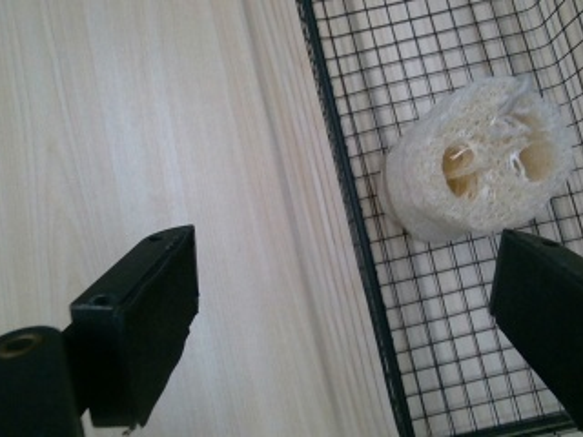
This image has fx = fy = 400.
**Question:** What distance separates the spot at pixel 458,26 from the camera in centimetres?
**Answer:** The range from the camera to the spot at pixel 458,26 is 24.4 centimetres.

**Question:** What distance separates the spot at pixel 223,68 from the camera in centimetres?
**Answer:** The distance between the lens and the spot at pixel 223,68 is 25.3 centimetres.

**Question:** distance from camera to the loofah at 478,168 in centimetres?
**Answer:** The loofah at 478,168 has a depth from the camera of 15.8 centimetres.

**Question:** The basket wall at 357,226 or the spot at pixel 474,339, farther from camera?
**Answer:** When the basket wall at 357,226 and the spot at pixel 474,339 are compared by camera distance, the farther is the spot at pixel 474,339.

